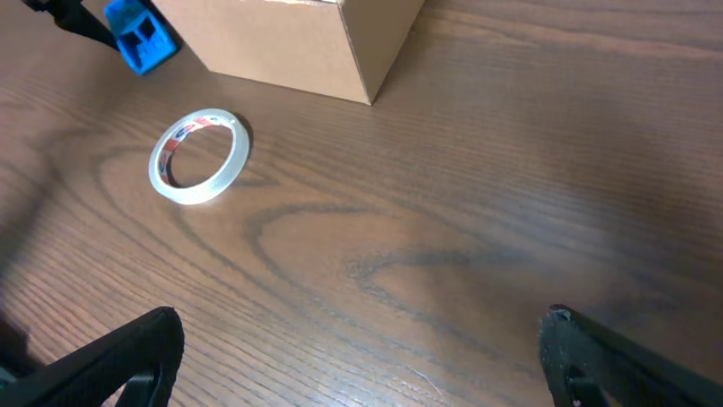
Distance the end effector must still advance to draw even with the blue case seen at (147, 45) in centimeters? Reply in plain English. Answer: The blue case is 37.3 centimetres ahead.
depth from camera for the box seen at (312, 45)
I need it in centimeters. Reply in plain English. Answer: Maybe 27.7 centimetres.
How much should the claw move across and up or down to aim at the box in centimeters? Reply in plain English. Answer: About 3.6 centimetres left and 6.4 centimetres up.
